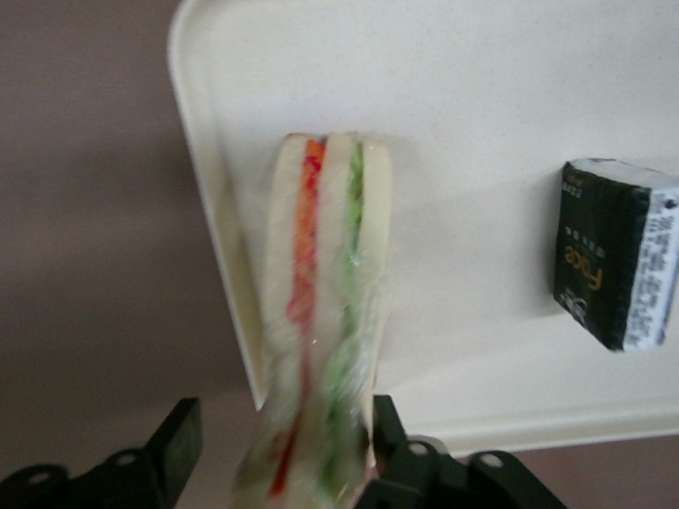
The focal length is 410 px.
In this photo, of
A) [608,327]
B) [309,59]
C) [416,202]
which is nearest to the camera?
[608,327]

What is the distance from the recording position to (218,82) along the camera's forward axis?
0.611ft

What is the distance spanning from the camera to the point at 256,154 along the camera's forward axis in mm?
198

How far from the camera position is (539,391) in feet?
0.84

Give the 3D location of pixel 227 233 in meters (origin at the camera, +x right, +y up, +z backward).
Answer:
(-0.059, 0.013, -0.212)

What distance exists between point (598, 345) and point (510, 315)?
0.06 meters

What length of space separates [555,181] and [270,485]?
18.6 centimetres

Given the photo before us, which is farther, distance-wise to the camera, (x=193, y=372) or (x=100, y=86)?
(x=193, y=372)

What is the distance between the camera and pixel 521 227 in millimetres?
214

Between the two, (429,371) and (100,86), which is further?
(429,371)

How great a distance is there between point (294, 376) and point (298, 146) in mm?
83

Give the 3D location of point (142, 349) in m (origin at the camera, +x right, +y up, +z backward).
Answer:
(-0.118, -0.053, -0.241)

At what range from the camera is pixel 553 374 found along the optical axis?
0.821ft

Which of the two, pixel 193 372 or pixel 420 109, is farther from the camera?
pixel 193 372

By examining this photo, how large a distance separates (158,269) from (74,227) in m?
0.05

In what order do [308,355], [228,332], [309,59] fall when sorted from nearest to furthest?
[308,355], [309,59], [228,332]

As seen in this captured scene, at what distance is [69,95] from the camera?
18.9 centimetres

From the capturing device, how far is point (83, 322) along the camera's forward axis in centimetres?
23.4

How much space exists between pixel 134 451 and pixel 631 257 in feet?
0.57

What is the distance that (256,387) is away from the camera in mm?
248

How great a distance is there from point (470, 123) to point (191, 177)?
0.14m

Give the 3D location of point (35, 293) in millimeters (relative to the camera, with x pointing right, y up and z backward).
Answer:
(-170, -19, -227)

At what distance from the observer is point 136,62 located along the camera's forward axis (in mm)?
184
